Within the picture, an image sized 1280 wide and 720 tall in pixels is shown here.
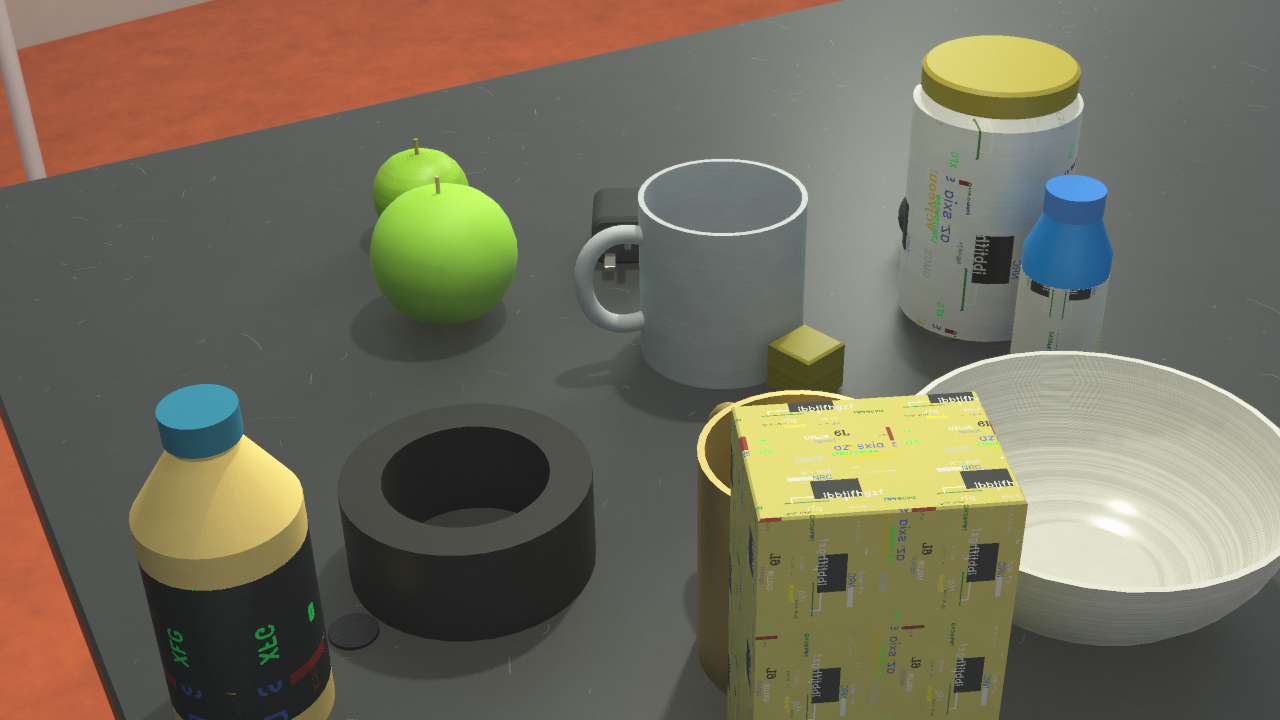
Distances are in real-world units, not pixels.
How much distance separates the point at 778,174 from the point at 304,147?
40.4cm

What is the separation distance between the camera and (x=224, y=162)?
1125mm

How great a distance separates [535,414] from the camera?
0.774 m

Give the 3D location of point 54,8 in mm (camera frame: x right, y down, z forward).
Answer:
(-1090, -654, 3042)

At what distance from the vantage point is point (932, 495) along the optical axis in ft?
1.750

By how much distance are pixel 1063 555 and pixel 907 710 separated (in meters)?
0.201

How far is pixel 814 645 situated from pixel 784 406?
84mm

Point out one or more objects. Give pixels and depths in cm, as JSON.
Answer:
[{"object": "bowl", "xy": [1130, 493], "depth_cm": 77.1}, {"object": "block", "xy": [805, 362], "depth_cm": 84.5}]

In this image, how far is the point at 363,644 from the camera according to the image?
0.709 metres

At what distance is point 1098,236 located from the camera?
0.819 meters

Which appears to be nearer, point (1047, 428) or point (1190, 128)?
point (1047, 428)

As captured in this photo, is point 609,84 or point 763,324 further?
point 609,84

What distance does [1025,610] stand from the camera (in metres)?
0.660

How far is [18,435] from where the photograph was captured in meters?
0.852

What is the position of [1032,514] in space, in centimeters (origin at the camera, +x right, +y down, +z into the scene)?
(18.5, 7.3, 77.1)

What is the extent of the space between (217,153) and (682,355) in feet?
1.433

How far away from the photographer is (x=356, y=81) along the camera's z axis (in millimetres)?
2873

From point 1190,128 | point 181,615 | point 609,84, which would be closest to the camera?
point 181,615
